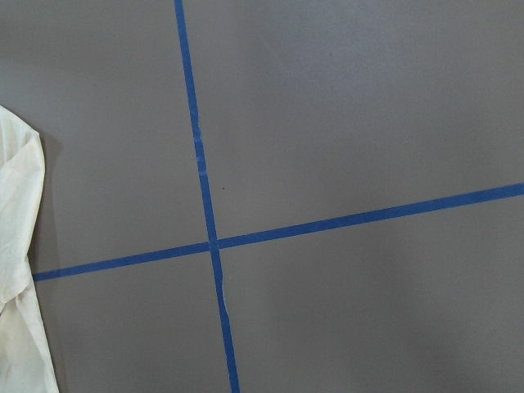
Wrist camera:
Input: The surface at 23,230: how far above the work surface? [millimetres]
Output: 18
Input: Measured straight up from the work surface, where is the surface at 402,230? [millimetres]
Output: 0
